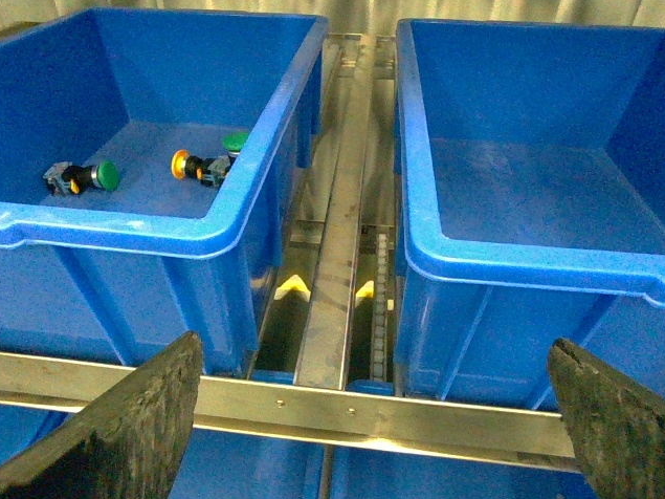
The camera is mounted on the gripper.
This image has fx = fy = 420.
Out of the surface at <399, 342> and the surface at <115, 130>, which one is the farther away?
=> surface at <115, 130>
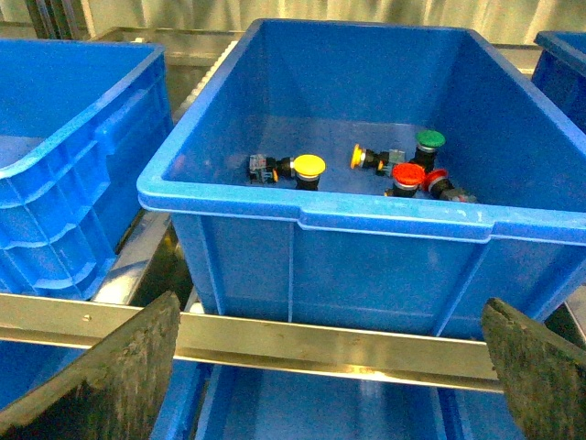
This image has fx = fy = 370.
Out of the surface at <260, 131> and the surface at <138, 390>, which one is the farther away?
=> surface at <260, 131>
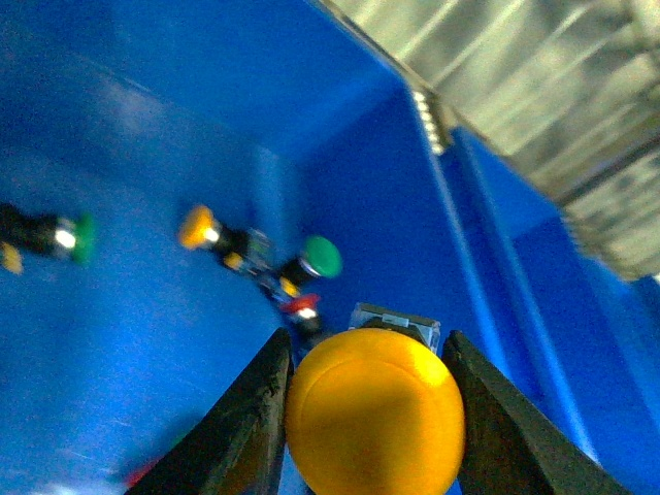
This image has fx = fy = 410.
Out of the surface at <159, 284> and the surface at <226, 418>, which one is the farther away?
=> surface at <159, 284>
